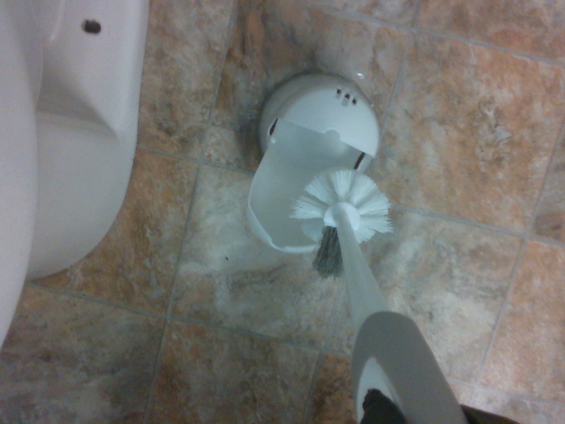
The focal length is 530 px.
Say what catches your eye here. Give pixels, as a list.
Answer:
- brush holder (310,150)
- toilet pedestal (79,141)

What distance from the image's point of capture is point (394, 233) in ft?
1.93

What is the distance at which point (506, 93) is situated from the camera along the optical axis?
22.38 inches

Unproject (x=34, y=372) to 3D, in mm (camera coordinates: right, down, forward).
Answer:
(-277, 181, 615)

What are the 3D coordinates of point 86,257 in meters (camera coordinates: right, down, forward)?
(-0.213, 0.049, 0.596)

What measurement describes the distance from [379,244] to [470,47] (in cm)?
22.7

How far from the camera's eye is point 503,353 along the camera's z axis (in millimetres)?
612

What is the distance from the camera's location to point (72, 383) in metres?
0.62

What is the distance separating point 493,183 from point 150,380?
0.44m

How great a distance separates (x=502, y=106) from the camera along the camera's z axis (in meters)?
0.57

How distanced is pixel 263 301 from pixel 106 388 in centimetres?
20.6

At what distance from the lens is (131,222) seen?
59.5cm

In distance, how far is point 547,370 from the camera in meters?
0.61

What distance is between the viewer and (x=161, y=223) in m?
0.59

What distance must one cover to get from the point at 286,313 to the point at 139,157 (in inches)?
9.33
